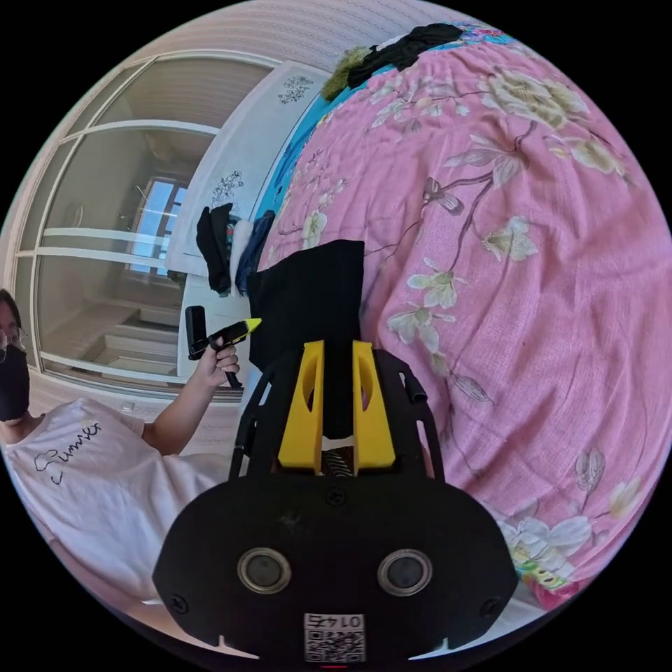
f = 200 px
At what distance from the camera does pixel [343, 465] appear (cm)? about 41.4 centimeters
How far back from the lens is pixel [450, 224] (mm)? about 131 millimeters
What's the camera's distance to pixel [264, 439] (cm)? about 6.4 centimeters
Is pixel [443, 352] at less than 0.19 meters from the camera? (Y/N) Y
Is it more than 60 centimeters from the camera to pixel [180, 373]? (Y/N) Y
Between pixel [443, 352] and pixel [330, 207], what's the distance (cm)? about 29.4 centimeters
